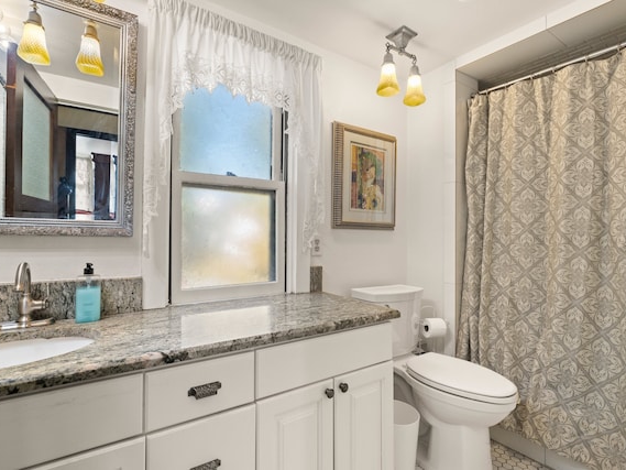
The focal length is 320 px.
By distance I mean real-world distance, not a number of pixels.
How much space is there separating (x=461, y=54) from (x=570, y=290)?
4.86 ft

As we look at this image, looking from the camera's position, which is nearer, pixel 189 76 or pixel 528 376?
pixel 189 76

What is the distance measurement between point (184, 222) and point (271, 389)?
84 cm

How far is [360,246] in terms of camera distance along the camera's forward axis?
203 cm

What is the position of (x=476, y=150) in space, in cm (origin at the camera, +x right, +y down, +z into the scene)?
(102, -53, 201)

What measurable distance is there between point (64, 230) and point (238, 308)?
73 centimetres

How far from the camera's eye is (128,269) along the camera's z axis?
1286 mm

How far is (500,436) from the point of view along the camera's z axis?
75.3 inches

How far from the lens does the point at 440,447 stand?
1589mm

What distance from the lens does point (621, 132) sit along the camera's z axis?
1501 millimetres

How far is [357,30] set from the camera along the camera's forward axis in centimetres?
169

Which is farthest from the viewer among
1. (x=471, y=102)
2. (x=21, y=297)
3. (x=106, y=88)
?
(x=471, y=102)

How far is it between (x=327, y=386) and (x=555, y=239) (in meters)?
1.41

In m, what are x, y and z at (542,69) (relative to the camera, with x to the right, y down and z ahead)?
(1.35, -0.97, 1.92)

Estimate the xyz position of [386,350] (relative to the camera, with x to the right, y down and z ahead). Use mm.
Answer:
(311, 492, 1360)

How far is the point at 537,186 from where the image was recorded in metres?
1.78

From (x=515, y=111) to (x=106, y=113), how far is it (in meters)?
2.10

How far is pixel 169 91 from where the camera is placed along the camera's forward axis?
1.27 metres

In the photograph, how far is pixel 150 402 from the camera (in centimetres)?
81

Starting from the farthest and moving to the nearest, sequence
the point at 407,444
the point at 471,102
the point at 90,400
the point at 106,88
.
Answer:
the point at 471,102
the point at 407,444
the point at 106,88
the point at 90,400

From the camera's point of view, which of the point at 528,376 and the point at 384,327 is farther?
the point at 528,376

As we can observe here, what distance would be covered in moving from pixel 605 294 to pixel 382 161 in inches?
52.1

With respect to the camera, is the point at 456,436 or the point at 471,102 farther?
the point at 471,102
